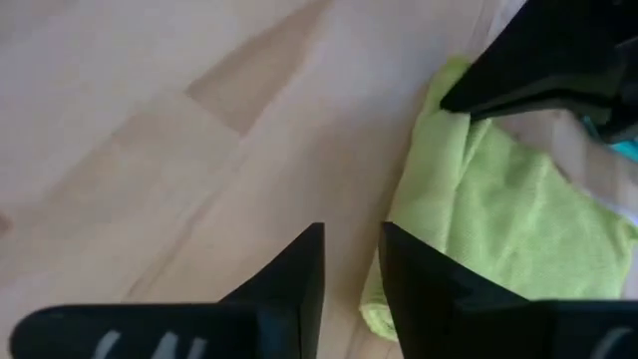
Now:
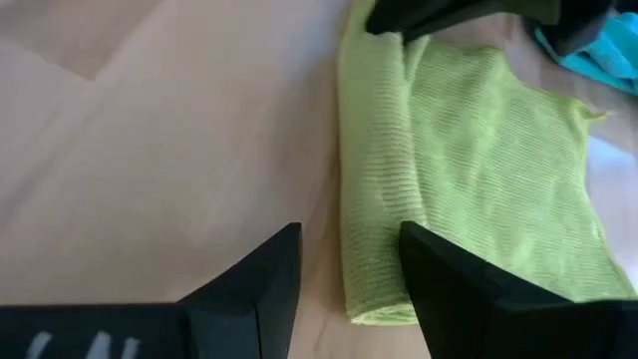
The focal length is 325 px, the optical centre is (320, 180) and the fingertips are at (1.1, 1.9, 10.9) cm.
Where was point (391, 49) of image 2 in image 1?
[458, 125]
